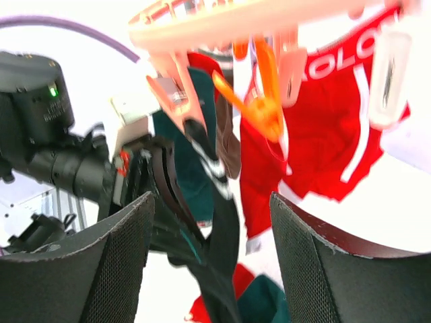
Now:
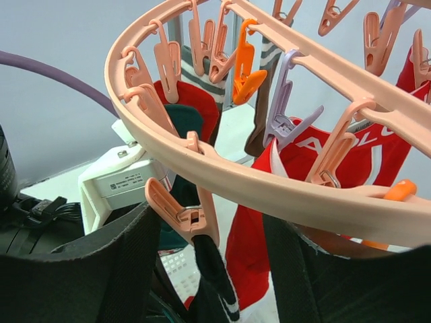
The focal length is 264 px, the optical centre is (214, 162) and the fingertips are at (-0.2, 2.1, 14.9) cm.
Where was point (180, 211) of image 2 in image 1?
[172, 101]
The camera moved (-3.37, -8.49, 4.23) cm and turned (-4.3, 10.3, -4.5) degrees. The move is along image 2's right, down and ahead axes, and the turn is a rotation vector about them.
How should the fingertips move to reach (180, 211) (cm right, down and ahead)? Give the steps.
Match in image 1: (172, 101)
Lens distortion: small
Corrected for the turn = (172, 101) rotated by (4.3, -10.3, 4.5) degrees = (126, 71)
Disparity in y = 71 - 211 = -140 px
Pixels from centre = 71 - 162 = -91 px
Depth = (focal length * move down - pixels from centre * move ahead) / disparity = (264 * (-8.49) - (-91) * 4.23) / (-140) = (-2241.36 - (-384.93)) / (-140) = -1856.43 / (-140) = 13.3 cm
Right of the camera = (x - centre x) * depth / focal length = (180 - 214) * 13.3 / 264 = -1.7 cm
Down from the camera = (y - centre y) * depth / focal length = (211 - 162) * 13.3 / 264 = 2.5 cm
From the fingertips = (right, down, depth) - fingertips = (-1.7, 2.5, 13.3) - (-0.2, 2.1, 14.9) = (-1.5, 0.4, -1.6) cm
Between the fingers? yes
